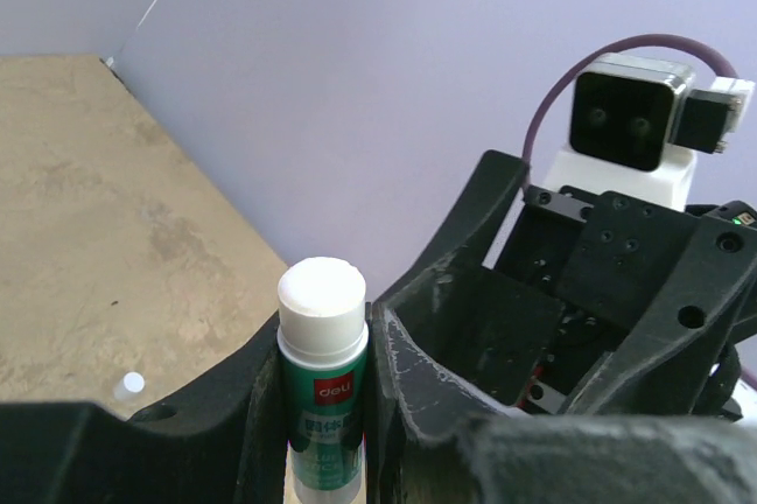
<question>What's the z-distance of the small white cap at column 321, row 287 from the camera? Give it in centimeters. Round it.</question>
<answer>I'd estimate 10 centimeters.</answer>
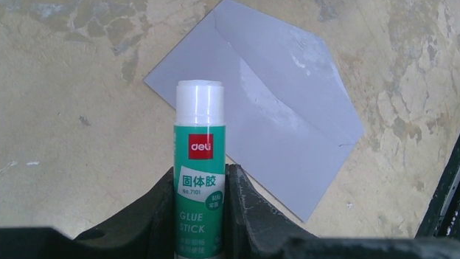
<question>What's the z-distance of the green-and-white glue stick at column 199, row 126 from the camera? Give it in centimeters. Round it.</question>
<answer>I'd estimate 11 centimeters.</answer>
